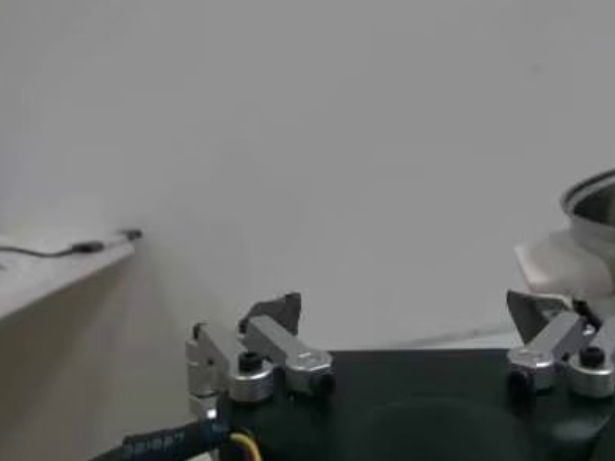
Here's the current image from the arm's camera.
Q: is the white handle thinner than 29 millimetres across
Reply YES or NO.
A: NO
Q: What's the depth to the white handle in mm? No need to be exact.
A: 297
